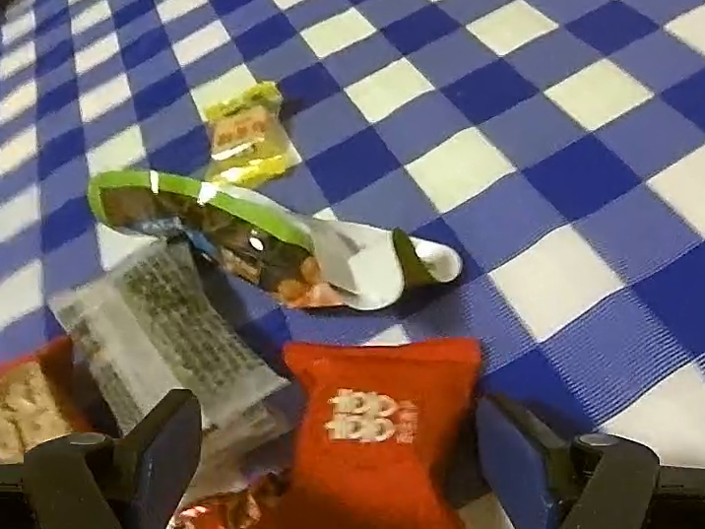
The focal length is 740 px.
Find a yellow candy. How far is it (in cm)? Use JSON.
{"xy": [248, 137], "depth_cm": 26.4}
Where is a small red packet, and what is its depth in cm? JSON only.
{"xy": [15, 406], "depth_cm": 19.0}
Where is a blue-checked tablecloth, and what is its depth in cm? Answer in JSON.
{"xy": [684, 100], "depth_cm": 21.8}
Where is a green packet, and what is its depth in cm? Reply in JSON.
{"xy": [241, 238], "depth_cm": 20.7}
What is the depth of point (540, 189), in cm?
21.5
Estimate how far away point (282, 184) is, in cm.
25.8
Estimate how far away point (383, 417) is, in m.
0.162
